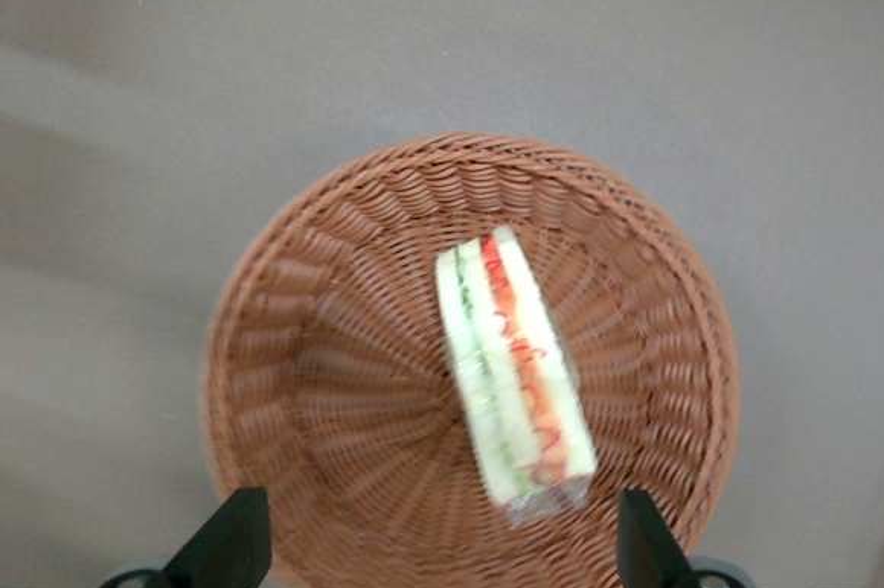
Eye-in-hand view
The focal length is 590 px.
With pixel x increasing to the right, is the basket at pixel column 305, row 393's x-coordinate minus the image centre's x positive or negative?
(A) positive
(B) negative

B

Which half of the frame is the better place to drop a tool that must not touch the part of the basket at pixel column 305, row 393, left or right?
(A) left
(B) right

B

